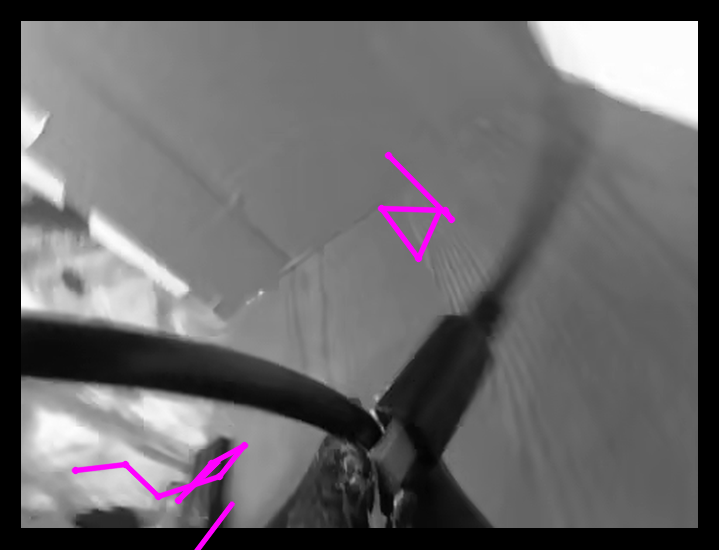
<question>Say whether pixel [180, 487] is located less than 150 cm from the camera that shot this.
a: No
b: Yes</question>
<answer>b</answer>
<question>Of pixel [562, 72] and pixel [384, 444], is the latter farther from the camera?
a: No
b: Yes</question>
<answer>a</answer>
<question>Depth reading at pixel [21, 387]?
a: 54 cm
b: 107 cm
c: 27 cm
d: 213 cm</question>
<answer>b</answer>
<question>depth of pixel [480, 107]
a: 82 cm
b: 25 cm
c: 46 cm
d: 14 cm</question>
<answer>a</answer>
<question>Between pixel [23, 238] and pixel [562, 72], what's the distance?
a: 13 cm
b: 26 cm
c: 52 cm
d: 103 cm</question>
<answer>d</answer>
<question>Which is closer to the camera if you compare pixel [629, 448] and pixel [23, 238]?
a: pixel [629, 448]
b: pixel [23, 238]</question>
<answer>a</answer>
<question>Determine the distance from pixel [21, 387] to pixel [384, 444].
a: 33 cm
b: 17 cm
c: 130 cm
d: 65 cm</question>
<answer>c</answer>
